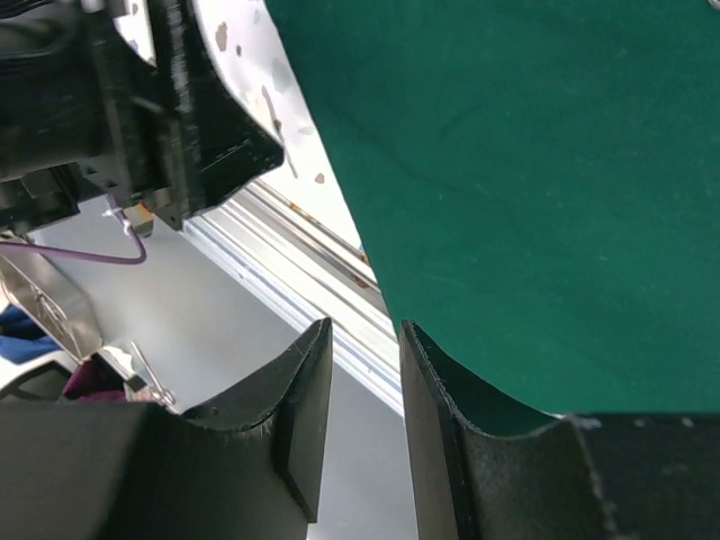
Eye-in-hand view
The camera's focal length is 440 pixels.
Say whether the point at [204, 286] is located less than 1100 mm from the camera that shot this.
Yes
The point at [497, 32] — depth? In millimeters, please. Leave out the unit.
210
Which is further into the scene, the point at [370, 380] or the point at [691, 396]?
point at [370, 380]
